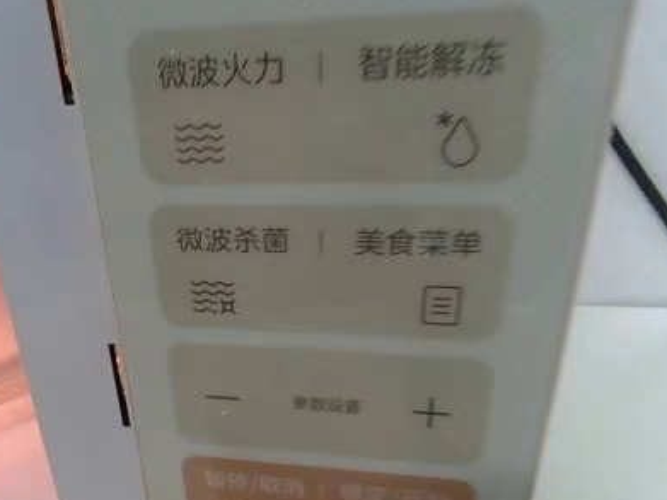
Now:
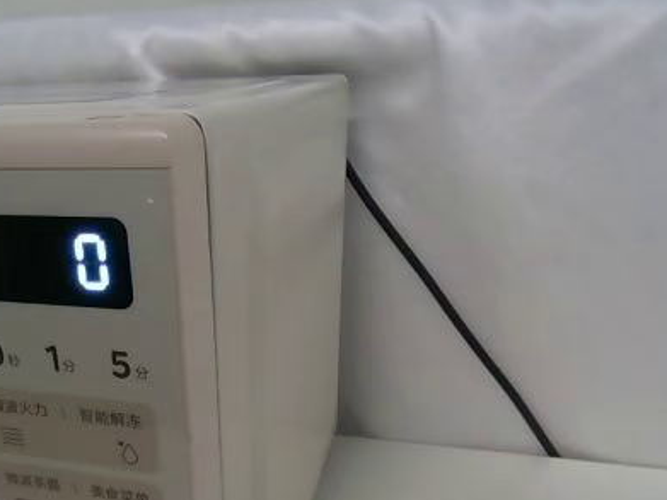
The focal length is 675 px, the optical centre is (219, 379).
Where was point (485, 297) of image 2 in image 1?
[657, 98]
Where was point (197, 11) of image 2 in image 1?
out of view
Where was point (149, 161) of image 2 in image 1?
out of view
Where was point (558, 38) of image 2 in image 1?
out of view
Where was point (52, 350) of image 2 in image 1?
out of view
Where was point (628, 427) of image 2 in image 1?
out of view
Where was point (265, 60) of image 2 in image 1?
out of view
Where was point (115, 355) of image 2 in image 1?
out of view
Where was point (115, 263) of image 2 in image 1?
out of view
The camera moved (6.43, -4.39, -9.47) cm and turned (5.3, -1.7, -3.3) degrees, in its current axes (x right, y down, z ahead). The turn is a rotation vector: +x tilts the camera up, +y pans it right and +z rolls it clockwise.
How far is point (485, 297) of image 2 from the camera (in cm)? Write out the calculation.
In image 1: (657, 98)
Lens distortion: small
With the camera's turn undone = (657, 98) rotated by (-5.3, 1.7, 3.3) degrees = (685, 189)
Shift in x = 685 - 485 = 200 px
Pixels from centre = 685 - 219 = 466 px
Depth = (focal length * move right - pixels from centre * move ahead) / shift = (675 * 6.43 - 466 * (-9.47)) / 200 = (4340.25 - (-4413.02)) / 200 = 8753.27 / 200 = 43.8 cm
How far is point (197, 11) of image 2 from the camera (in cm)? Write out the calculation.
In image 1: out of view, so can't triangulate
Estimated depth: about 41.3 cm
